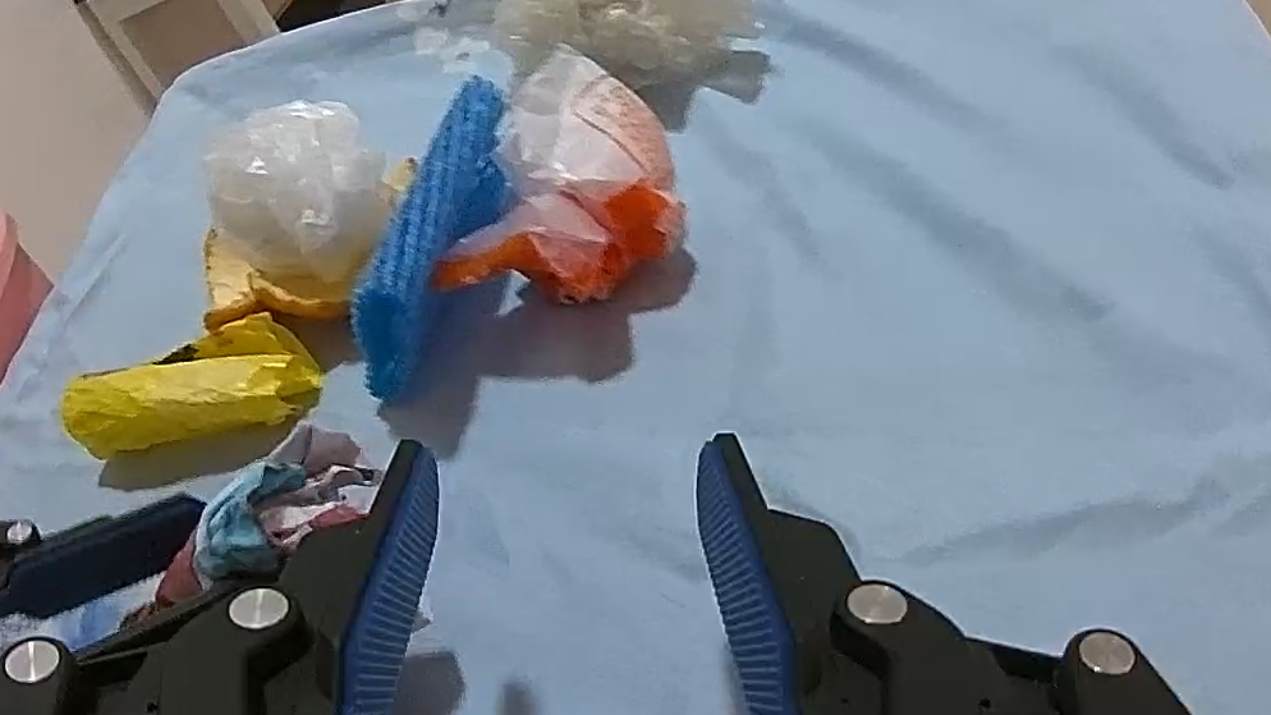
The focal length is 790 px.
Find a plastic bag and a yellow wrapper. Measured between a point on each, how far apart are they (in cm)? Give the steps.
Plastic bag: pixel (581, 147), depth ~ 20.3 cm
Yellow wrapper: pixel (247, 372), depth ~ 21.8 cm
Gap across the image ~ 11.7 cm
Depth gap = 21.8 - 20.3 = 1.5 cm
Straight-line distance = sqrt(gap across the image**2 + depth gap**2) = sqrt(11.7**2 + 1.5**2) = 11.8 cm
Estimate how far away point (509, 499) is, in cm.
18.5
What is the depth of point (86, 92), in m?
1.052
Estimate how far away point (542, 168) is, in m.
0.201
